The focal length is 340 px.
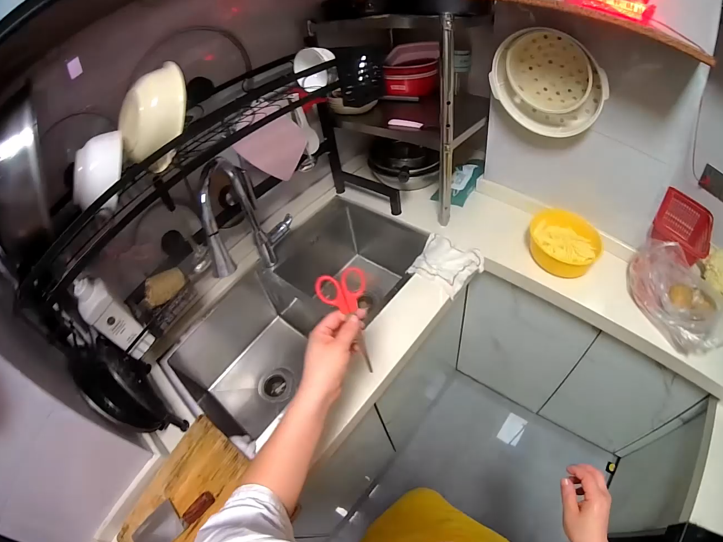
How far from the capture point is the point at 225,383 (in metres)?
0.976

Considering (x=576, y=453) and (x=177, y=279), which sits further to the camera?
(x=576, y=453)

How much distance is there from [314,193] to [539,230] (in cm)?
71.5

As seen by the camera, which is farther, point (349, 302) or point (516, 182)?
point (516, 182)

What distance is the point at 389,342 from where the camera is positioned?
716 mm

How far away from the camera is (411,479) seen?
1329 mm

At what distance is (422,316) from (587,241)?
1.653 feet

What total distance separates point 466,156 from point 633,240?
666 millimetres

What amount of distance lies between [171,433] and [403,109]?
3.606ft

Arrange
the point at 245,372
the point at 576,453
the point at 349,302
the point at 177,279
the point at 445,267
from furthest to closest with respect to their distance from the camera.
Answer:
1. the point at 576,453
2. the point at 245,372
3. the point at 445,267
4. the point at 177,279
5. the point at 349,302

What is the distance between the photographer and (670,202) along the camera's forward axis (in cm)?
77.7

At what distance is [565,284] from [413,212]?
0.567m

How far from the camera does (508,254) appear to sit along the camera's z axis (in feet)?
3.277

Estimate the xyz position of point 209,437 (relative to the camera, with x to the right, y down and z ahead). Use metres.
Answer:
(-0.337, 0.338, 0.613)

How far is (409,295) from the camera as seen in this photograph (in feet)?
2.622

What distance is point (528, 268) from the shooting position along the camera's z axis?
3.304ft

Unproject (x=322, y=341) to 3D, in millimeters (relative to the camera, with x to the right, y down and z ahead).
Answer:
(-51, 89, 428)

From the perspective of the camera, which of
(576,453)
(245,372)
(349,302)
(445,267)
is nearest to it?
(349,302)

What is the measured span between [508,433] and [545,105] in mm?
1307

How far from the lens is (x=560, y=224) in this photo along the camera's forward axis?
2.721 ft

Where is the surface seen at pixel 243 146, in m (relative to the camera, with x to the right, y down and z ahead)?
(-0.316, -0.327, 0.814)

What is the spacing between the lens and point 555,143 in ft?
2.526

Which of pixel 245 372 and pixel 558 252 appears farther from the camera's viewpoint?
pixel 245 372
